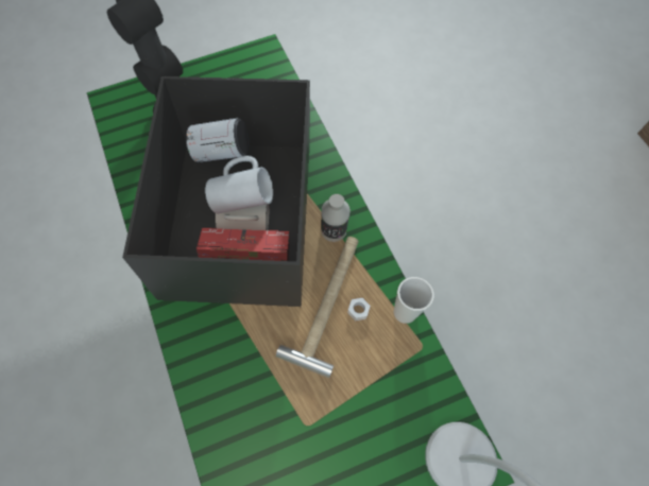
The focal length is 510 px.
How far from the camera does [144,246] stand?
929mm

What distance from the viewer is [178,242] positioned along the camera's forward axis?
1.088m

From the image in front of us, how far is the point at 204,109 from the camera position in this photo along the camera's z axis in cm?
108.8

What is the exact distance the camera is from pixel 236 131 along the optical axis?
96.8 cm

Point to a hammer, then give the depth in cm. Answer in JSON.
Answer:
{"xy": [321, 318], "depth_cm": 100.3}

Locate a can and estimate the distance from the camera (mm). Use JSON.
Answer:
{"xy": [218, 140], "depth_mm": 974}

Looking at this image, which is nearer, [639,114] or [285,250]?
[285,250]

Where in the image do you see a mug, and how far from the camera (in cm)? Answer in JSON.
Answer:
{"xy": [239, 188], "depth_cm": 96.0}

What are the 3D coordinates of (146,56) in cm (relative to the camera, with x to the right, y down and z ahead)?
(-37.0, -38.5, 103.1)

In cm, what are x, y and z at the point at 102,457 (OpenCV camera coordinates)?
(-68.4, 66.2, 151.4)

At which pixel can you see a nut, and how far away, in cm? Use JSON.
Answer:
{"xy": [361, 304], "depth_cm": 103.3}

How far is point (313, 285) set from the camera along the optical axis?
1059 mm

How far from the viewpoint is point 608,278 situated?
1830 millimetres

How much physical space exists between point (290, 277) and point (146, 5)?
1.939 feet

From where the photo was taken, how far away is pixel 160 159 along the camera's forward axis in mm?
1005

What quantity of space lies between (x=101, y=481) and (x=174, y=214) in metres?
0.930

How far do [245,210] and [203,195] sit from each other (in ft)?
0.508

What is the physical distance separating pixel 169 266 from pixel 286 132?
449 mm

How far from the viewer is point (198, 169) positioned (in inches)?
46.09

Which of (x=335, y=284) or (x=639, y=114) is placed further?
(x=639, y=114)
